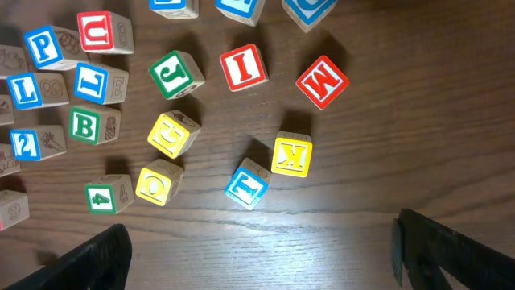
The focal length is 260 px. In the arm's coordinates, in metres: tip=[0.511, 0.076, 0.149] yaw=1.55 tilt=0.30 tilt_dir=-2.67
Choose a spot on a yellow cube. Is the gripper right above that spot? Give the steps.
Yellow cube: at (294, 145)
Spot straight below the gripper: (277, 161)
Gap right in the picture: about 0.014 m
Gap up in the picture: about 0.013 m
Picture right, in the arm's axes = (cos(yaw), sin(yaw)) = (cos(1.55), sin(1.55)) = (0.021, 1.000)
Picture up, in the arm's axes = (-sin(yaw), cos(yaw)) = (-1.000, 0.021)
Move = gap right * picture right + gap up * picture up = 0.014 * (0.021, 1.000) + 0.013 * (-1.000, 0.021) = (-0.013, 0.014) m
Goal = tip + move = (0.511, 0.076) + (-0.013, 0.014) = (0.498, 0.090) m
Distance to move = sqrt((-0.013)^2 + 0.014^2) = 0.019 m
Lined up (within 0.02 m)? 0.019 < 0.02, so yes
